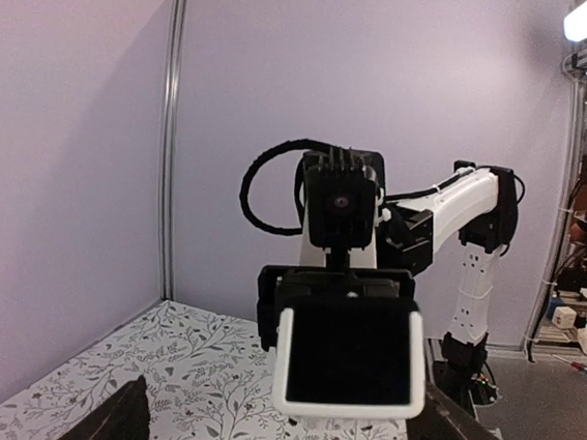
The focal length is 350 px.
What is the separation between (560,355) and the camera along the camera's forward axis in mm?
726

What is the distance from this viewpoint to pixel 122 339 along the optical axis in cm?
71.4

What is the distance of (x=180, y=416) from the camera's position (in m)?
0.511

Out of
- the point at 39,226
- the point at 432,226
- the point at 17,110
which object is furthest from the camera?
the point at 39,226

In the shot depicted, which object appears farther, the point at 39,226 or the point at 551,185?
the point at 551,185

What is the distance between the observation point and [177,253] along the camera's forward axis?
97.1 cm

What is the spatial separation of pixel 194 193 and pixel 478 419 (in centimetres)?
85.9

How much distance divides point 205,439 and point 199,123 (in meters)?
0.738

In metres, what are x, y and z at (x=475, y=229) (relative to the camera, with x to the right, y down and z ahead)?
(0.289, 0.014, 0.511)

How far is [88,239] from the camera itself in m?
0.663

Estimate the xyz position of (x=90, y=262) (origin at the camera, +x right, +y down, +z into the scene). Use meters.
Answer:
(-0.439, 0.092, 0.676)

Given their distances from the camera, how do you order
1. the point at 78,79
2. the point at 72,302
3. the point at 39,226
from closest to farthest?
the point at 39,226
the point at 78,79
the point at 72,302

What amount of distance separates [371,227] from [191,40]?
87.2 centimetres

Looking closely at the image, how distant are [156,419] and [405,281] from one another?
498 millimetres

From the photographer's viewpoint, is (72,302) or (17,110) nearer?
(17,110)

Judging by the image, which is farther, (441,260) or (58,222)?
(441,260)

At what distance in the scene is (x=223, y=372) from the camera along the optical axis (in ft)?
2.147

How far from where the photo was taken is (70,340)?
2.021 feet

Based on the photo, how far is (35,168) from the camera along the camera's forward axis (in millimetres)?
505

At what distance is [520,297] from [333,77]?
0.711 m

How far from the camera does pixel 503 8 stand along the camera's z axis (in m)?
0.641

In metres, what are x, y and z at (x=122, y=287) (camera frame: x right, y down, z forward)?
(-0.420, 0.166, 0.790)

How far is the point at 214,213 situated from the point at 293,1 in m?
0.587
